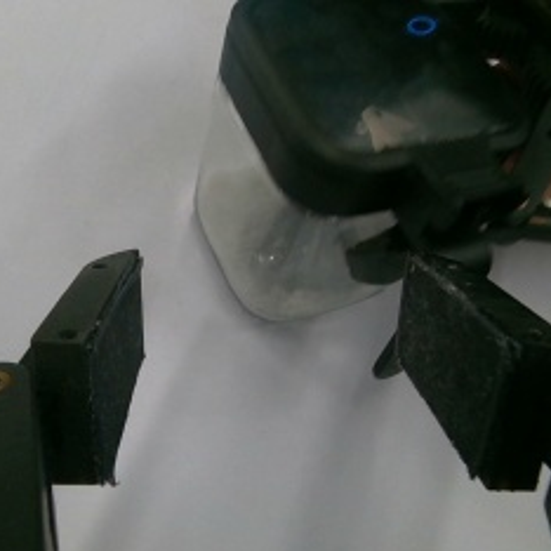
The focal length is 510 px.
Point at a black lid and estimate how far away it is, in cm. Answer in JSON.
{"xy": [361, 83], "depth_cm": 13.4}
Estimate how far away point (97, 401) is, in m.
0.075
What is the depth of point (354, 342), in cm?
20.9
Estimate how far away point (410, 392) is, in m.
0.206
